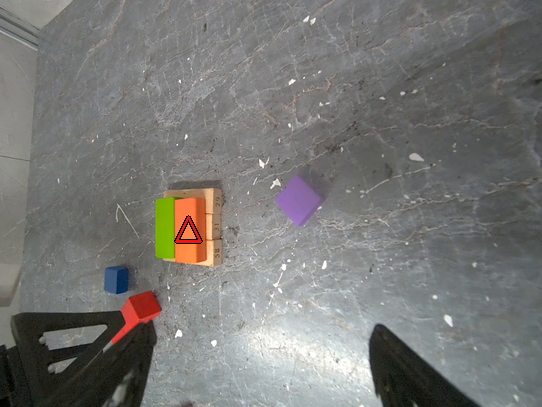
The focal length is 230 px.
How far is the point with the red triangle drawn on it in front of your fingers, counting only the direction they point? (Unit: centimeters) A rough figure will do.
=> 13 centimetres
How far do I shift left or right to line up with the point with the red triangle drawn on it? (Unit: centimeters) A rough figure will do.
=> 7 centimetres left
